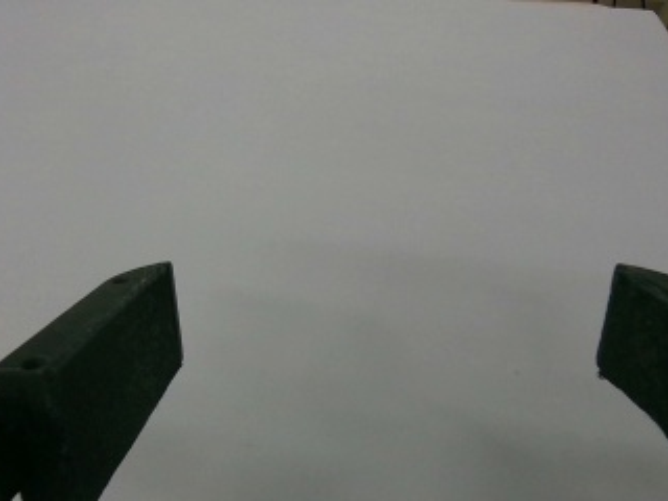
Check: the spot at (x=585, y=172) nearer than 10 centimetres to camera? No.
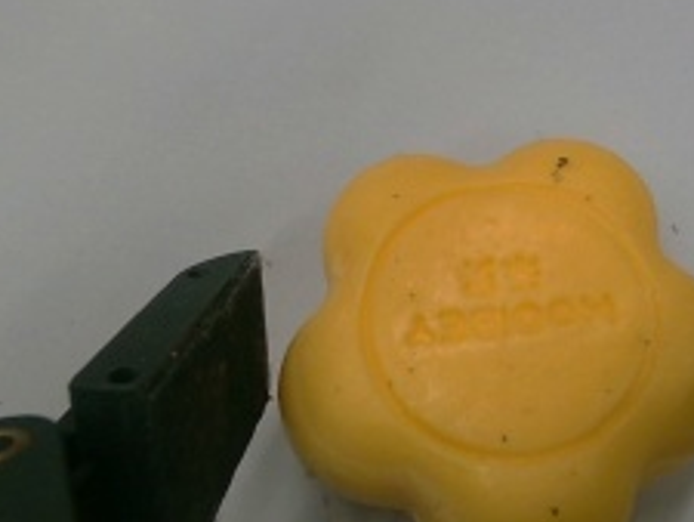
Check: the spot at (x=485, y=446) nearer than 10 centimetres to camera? Yes.
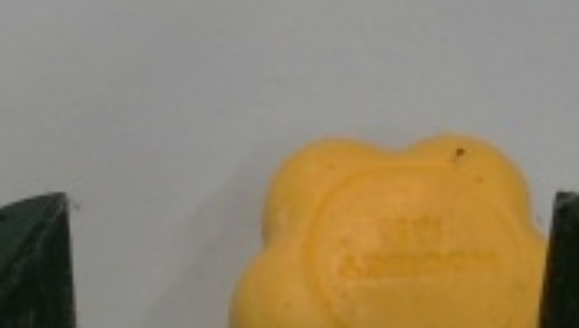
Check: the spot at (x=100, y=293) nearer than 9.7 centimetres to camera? No.
